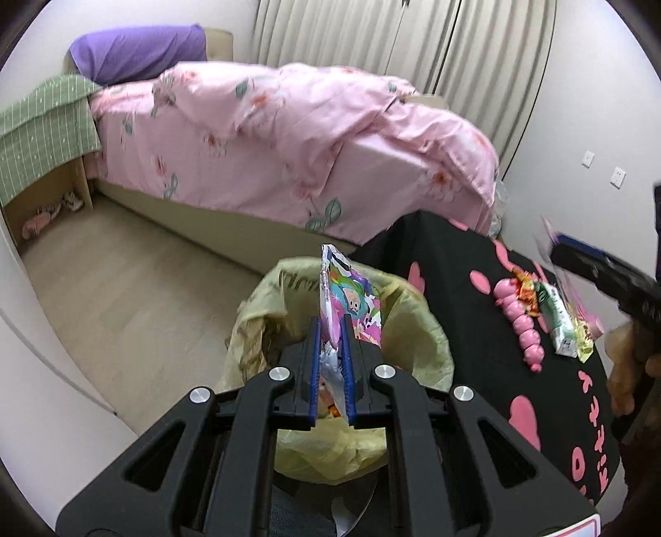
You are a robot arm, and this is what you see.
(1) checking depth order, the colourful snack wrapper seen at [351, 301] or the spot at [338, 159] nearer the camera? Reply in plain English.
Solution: Closer: the colourful snack wrapper seen at [351, 301]
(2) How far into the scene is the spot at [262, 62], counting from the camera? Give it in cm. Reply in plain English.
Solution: The spot at [262, 62] sits about 188.0 cm away.
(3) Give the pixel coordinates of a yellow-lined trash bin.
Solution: [413, 326]
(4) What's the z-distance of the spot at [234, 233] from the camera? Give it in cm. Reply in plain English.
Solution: 79.6 cm or so.
